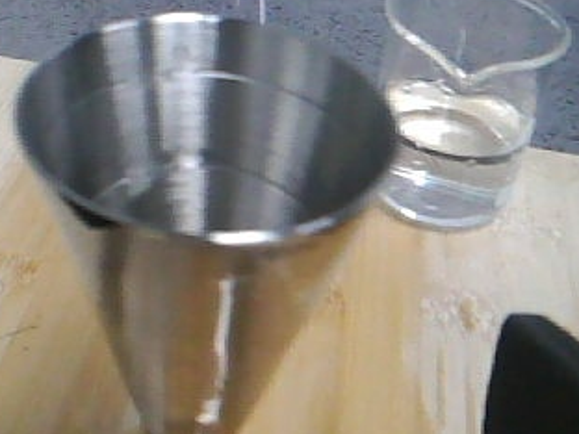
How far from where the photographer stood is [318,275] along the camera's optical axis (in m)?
0.111

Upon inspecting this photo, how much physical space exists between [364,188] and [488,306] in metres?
0.154

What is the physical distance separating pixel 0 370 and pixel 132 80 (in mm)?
121

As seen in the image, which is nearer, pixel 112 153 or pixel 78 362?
pixel 112 153

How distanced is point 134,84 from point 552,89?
0.969 ft

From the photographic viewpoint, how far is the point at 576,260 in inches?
10.89

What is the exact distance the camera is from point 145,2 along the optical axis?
403 mm

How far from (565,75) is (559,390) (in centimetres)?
31.7

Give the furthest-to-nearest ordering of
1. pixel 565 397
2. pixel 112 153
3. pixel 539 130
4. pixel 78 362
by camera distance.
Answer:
pixel 539 130 > pixel 78 362 > pixel 112 153 > pixel 565 397

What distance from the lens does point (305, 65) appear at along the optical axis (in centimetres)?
12.4

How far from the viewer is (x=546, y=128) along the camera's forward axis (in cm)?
36.2

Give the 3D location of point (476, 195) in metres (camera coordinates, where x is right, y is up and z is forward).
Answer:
(0.054, 0.007, 0.273)

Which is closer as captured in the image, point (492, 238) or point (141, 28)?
point (141, 28)

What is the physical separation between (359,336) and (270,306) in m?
0.136

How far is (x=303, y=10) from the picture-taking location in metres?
0.416

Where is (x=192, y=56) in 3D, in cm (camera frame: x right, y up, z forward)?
(-1.3, 2.2, 12.3)

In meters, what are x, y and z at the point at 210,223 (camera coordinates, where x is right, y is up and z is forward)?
(-0.011, -0.001, 0.129)

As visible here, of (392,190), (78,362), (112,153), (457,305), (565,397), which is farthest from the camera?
(392,190)

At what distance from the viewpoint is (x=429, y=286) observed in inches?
10.22

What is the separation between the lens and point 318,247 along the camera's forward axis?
10.3cm

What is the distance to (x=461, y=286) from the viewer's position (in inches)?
10.29

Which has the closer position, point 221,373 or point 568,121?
point 221,373
